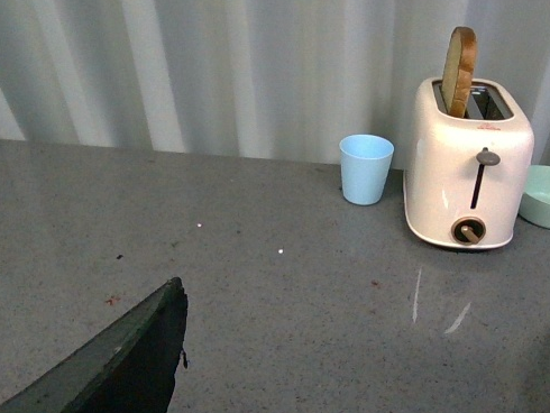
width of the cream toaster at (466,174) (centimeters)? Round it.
Approximately 14 cm
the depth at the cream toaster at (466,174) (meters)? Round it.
Approximately 0.50 m
